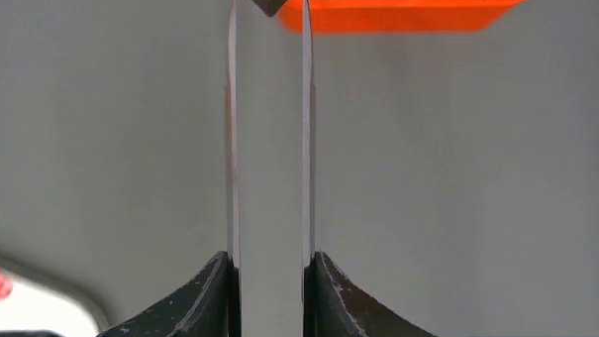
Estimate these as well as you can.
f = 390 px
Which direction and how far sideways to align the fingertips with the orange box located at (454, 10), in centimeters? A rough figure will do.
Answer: For the orange box located at (454, 10): 13 cm right.
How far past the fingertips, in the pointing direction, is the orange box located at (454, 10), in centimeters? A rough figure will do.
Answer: That'd be 20 cm.
